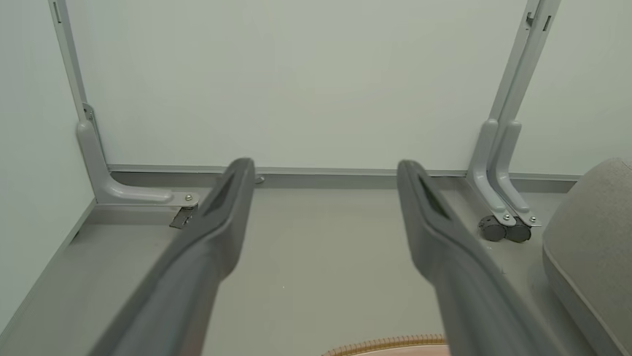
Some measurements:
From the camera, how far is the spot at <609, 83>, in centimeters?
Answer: 86.3
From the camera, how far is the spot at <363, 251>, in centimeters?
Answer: 80.6
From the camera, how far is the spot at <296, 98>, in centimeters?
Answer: 80.8
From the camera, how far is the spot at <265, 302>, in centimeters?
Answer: 68.3
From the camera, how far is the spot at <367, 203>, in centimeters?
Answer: 94.3
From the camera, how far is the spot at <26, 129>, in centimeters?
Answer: 52.0
